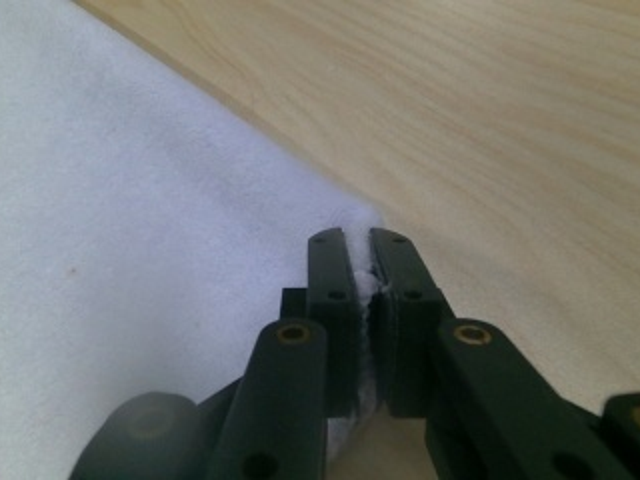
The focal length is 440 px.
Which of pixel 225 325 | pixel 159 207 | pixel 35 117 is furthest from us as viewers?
pixel 35 117

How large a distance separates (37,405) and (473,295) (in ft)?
0.36

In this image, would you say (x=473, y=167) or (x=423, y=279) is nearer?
(x=423, y=279)

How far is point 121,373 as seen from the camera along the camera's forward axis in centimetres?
10.2

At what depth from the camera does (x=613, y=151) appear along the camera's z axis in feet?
0.38

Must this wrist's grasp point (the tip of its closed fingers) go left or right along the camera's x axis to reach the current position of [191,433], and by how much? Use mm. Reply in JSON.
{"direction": "left", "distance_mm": 24}

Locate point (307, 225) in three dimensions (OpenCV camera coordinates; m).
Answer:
(-0.003, -0.004, 0.109)

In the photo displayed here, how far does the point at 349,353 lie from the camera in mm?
76

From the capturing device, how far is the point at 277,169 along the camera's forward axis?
0.12 metres

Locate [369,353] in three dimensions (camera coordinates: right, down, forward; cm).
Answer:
(1.0, 2.2, 8.7)

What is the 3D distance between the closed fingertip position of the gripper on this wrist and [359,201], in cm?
1.9

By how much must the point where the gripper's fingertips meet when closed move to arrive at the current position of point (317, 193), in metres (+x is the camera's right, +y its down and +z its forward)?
(-0.009, -0.019, 0.004)

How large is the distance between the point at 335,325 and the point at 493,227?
6.1 centimetres

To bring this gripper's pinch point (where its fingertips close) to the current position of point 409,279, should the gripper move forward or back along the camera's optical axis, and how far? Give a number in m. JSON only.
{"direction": "back", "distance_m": 0.032}

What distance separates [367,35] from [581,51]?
0.07m

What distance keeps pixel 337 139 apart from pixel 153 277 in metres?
0.07

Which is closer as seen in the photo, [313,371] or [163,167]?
[313,371]

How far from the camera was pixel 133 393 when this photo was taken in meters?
0.10

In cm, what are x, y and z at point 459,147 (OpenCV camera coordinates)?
(4.1, -2.7, 12.7)

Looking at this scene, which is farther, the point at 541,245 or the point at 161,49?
the point at 161,49

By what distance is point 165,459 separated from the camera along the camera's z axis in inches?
1.92

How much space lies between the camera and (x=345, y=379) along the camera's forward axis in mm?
77

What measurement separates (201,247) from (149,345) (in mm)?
28

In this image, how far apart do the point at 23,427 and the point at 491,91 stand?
157 mm

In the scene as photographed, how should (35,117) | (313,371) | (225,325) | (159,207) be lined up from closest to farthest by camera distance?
(313,371)
(225,325)
(159,207)
(35,117)

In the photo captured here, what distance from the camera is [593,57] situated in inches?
5.06

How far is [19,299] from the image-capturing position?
129mm
